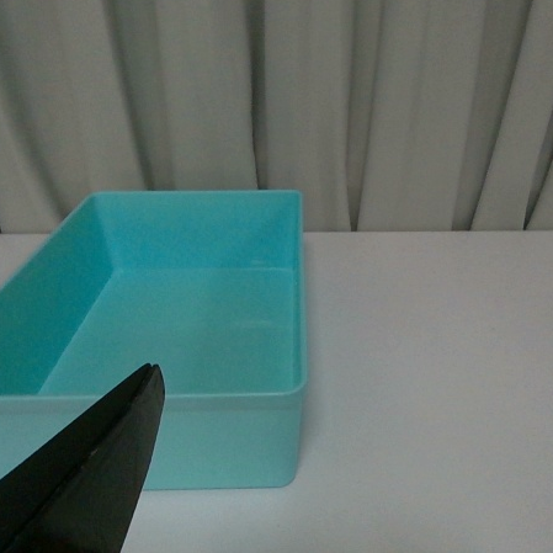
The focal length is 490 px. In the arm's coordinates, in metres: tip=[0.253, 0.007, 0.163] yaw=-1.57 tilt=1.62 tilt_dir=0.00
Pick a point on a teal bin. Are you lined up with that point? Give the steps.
Teal bin: at (222, 436)
Spot straight below the gripper: below the image
Error right in the image ~ -0.058 m
Error up in the image ~ 0.141 m
Image right, in the arm's axes = (cos(yaw), sin(yaw)) = (cos(-1.57), sin(-1.57)) = (0.001, -1.000)
Image up, in the arm's axes = (-sin(yaw), cos(yaw)) = (1.000, 0.001)
Move = error right * image right + error up * image up = -0.058 * (0.001, -1.000) + 0.141 * (1.000, 0.001) = (0.141, 0.058) m
New position = tip + move = (0.253, 0.007) + (0.141, 0.058) = (0.394, 0.065) m
Length of the move = sqrt(0.141**2 + 0.058**2) = 0.152 m
Lined up (within 0.02 m)? 0.152 >= 0.02, so no
